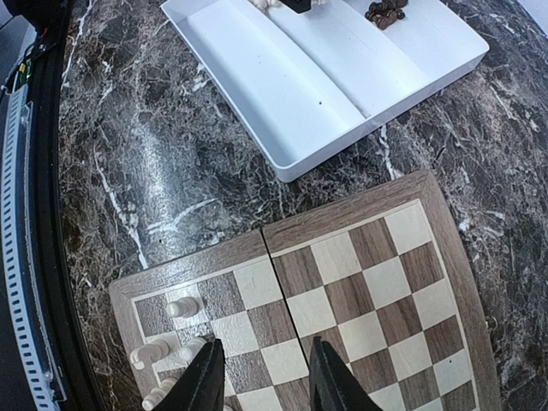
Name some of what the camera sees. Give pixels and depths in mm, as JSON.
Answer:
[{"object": "board", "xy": [360, 292], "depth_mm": 195}, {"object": "tray", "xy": [342, 69], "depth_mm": 261}]

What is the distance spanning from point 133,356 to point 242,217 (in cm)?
14.0

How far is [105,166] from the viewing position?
27.6cm

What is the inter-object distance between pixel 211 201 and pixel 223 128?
70 millimetres

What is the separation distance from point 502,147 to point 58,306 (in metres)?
0.49

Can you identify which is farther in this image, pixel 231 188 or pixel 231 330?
pixel 231 188

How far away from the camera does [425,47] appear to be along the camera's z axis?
255mm

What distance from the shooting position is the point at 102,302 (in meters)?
0.24

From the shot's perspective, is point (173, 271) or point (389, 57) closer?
point (173, 271)

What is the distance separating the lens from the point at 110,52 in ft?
1.04

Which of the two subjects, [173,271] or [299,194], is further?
[299,194]

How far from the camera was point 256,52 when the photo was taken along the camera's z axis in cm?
27.9

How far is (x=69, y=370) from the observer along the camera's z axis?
232 mm

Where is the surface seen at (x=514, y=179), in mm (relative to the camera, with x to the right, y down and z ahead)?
(244, -26, 217)

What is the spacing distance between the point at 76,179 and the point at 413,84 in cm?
36.8

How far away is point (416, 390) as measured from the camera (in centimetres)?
17.2

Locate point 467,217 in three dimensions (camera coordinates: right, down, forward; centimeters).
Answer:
(17.8, 1.0, 21.7)

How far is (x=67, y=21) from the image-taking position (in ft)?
1.20
